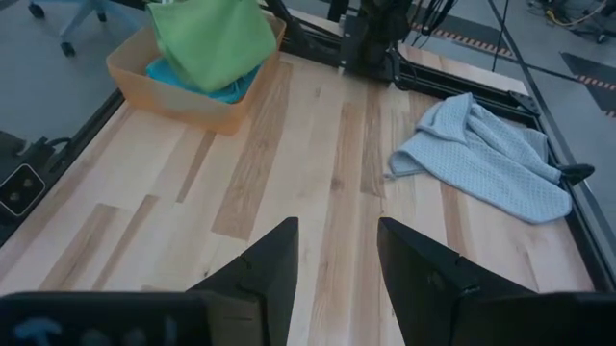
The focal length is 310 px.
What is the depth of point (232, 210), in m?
0.39
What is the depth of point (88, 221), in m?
0.34
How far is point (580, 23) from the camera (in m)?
3.53
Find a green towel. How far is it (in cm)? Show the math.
Location: (215, 35)
Endpoints: (160, 49), (274, 40)
Size in pixels = sqrt((274 - 160)**2 + (49 - 40)**2) = 114 px
Real size ~ 16.2 cm
Distance = focal length * real size / size in pixels = 310 * 16.2 / 114 = 44.1 cm
